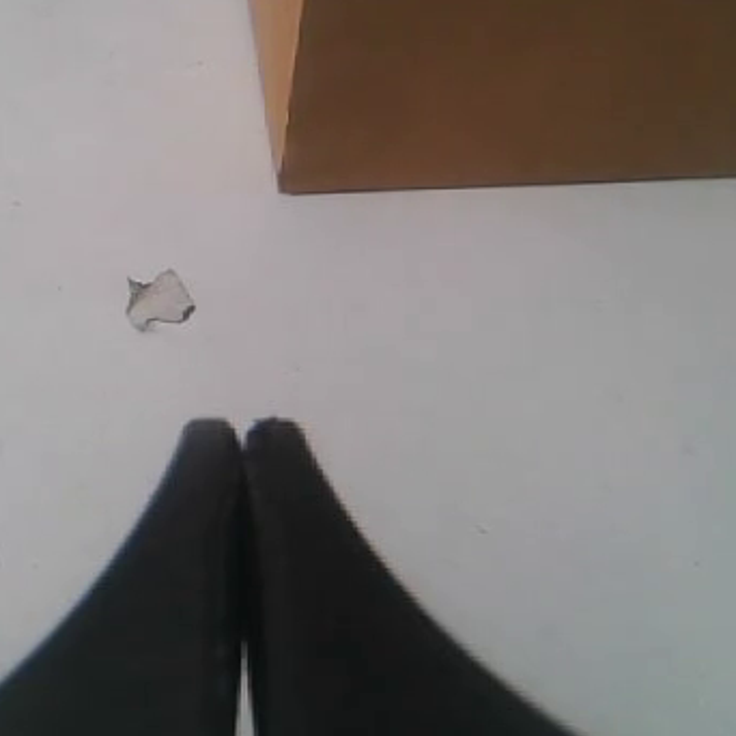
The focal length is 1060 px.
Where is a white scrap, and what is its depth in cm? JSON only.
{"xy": [160, 298], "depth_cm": 33.9}
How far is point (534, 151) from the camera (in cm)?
36.5
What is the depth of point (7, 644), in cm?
25.3
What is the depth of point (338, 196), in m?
0.378
